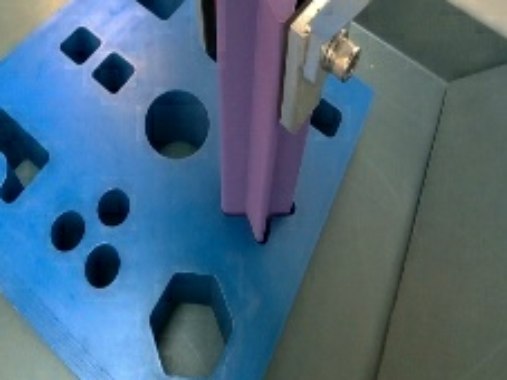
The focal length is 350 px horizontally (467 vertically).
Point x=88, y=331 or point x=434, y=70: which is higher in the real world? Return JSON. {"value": "point x=88, y=331"}
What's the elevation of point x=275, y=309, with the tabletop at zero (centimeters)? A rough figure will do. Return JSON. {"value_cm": 5}
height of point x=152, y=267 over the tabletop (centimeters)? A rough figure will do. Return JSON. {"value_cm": 5}
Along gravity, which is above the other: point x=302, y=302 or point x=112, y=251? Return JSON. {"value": "point x=112, y=251"}
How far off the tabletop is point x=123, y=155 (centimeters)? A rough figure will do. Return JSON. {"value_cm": 5}
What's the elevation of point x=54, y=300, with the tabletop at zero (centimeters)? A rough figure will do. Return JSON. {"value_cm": 5}
